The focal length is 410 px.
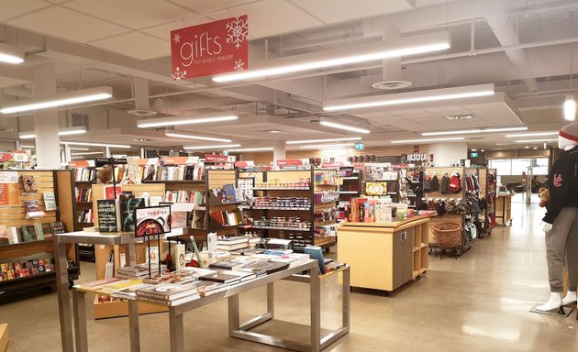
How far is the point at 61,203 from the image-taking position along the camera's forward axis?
21.8ft

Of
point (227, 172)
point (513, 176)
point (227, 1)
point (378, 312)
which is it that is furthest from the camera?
point (513, 176)

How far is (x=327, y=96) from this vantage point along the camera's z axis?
12.0 metres

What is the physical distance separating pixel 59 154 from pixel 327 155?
619 inches

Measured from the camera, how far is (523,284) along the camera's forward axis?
20.8 ft

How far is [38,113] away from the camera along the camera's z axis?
9.32 meters

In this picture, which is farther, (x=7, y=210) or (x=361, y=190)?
(x=361, y=190)

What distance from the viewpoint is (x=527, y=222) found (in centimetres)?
1398

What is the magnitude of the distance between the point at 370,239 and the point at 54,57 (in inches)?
255

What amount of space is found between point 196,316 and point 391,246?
272cm

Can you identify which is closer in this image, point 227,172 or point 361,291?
point 361,291

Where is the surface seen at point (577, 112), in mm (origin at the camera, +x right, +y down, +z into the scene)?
(8482, -1874, 12109)

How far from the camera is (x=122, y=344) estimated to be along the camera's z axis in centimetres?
434

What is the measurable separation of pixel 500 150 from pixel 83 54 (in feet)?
84.1

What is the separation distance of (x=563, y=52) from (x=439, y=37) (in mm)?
5479

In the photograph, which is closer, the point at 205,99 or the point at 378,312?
the point at 378,312

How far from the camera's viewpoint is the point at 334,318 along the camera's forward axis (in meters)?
4.95

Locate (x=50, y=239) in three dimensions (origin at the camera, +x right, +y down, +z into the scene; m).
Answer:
(-3.73, 0.99, 6.42)

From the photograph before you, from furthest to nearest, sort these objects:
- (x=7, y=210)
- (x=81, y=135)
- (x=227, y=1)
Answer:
(x=81, y=135) → (x=7, y=210) → (x=227, y=1)

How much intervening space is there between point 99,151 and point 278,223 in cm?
1415

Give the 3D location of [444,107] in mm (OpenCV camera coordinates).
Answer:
(3551, -1561, 9406)

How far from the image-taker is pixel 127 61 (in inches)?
309

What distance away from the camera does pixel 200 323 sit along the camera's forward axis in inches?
193
